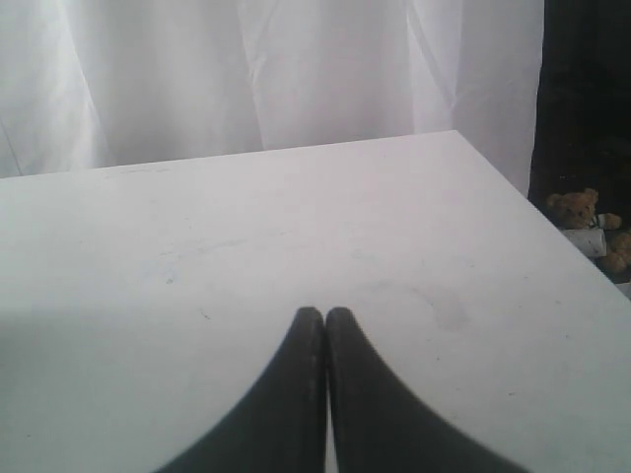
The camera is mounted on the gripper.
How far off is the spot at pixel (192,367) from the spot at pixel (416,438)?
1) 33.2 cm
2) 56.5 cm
1)
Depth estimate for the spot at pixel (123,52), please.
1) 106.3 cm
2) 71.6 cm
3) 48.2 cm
2)
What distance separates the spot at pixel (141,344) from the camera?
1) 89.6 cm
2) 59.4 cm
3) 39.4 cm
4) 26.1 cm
3)
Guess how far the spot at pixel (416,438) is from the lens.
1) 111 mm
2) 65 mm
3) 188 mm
2)
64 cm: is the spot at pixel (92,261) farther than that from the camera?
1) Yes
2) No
2)
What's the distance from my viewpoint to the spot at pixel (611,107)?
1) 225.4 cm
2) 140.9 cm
1)
